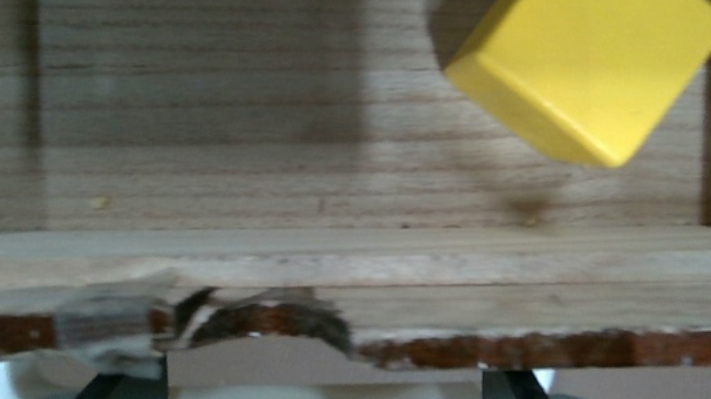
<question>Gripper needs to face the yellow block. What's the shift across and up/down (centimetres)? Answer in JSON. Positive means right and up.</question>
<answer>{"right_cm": 7, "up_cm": 9}</answer>
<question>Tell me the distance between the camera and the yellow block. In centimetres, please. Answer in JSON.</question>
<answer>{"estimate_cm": 14}</answer>
